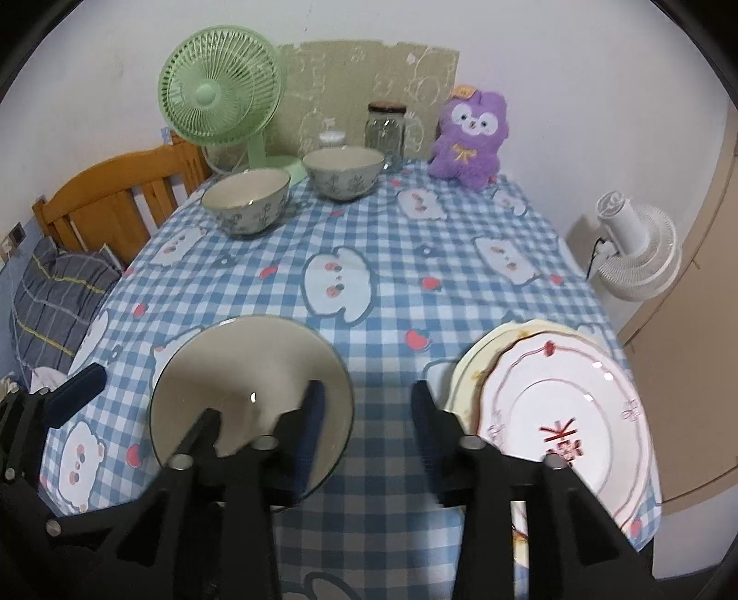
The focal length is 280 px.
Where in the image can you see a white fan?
(637,249)

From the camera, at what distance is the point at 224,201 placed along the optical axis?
0.35 meters

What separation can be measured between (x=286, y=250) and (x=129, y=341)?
0.756ft

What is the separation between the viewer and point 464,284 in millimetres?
313

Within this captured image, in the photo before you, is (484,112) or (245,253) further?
(484,112)

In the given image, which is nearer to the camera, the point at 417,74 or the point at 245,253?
the point at 245,253

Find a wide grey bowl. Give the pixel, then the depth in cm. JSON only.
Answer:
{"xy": [240, 369], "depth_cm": 18.1}

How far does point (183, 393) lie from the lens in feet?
0.51

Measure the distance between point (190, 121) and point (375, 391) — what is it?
46.2cm

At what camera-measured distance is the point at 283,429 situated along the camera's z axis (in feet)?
0.28

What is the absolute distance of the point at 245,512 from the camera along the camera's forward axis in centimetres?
5.0

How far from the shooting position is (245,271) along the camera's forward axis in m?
0.32

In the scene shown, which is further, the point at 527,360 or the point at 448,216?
the point at 448,216

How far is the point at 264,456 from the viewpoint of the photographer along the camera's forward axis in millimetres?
71

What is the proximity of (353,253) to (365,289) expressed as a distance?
0.206 feet

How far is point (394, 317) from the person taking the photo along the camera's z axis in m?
0.28

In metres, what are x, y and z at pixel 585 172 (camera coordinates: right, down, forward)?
(0.585, -0.386, 0.518)

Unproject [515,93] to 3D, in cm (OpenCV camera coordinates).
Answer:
(32.2, -48.4, 40.9)

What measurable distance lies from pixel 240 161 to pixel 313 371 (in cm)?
51.5

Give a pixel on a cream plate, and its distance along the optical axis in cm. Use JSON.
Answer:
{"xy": [471, 365], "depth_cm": 20.2}
